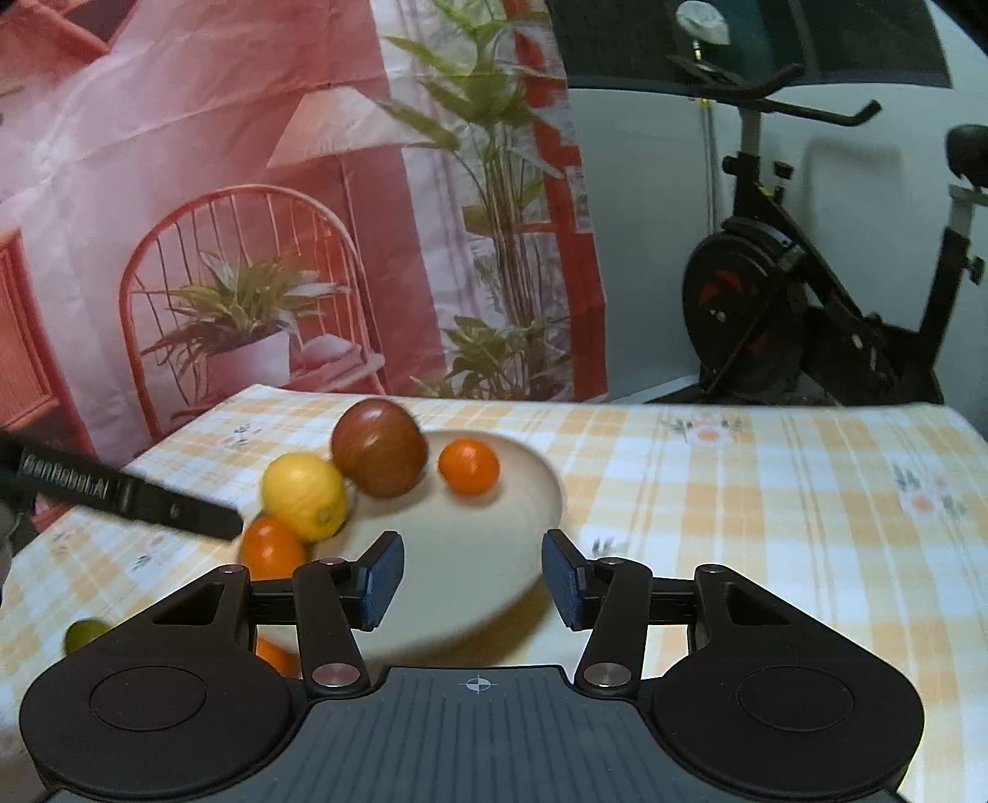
Drawing a vertical divider line midway between the lemon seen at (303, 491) and the orange seen at (468, 464), which side of it is the lemon on, left or right? -> left
If I put my fingers on the right side of the orange seen at (468, 464), from the camera's view, are they between the orange seen at (468, 464) and the lemon? -> no
